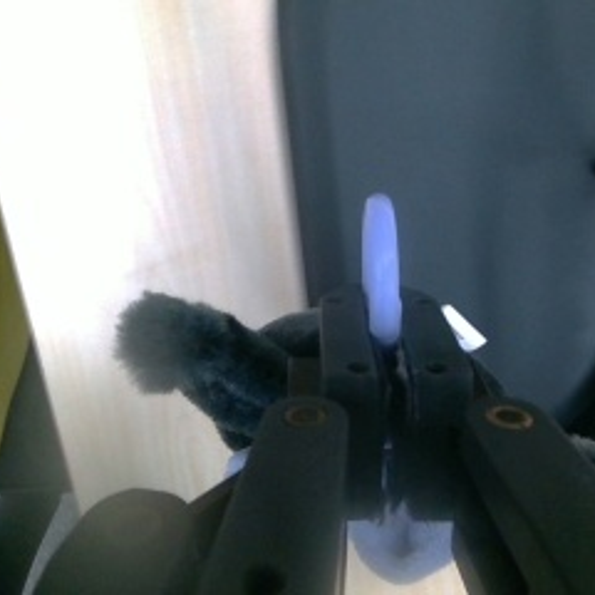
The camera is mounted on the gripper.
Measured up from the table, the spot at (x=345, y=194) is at 0.0 cm.
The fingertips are 15.7 cm off the table.
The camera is 26.4 cm above the table.
